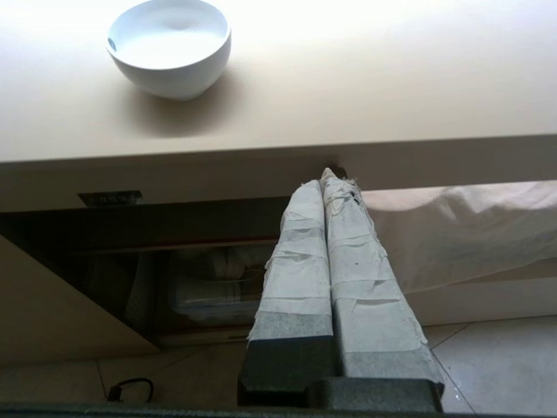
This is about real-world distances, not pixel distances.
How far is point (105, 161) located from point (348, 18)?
31.1 cm

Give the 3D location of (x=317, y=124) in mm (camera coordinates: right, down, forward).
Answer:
(36, -78, 344)

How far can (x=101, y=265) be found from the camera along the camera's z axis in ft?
2.793

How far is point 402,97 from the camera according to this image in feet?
1.192

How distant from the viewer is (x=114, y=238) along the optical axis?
0.750 meters

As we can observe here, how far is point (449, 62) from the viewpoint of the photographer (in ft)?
1.284

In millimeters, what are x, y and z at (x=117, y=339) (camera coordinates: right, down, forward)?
(-389, 316, 919)

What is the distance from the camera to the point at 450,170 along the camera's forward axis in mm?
387

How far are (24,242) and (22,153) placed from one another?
0.661 feet

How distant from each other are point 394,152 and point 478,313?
89.6 cm

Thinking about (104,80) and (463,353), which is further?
(463,353)

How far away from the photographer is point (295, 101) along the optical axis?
35.9 centimetres

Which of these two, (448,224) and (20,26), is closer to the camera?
(20,26)

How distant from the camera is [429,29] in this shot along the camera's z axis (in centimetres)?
42.2

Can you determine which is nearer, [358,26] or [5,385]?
[358,26]

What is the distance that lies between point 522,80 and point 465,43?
2.96 inches

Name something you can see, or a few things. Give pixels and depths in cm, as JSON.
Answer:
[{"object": "cabinet label", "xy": [111, 198], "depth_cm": 40.8}]

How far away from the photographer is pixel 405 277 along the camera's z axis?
2.500ft
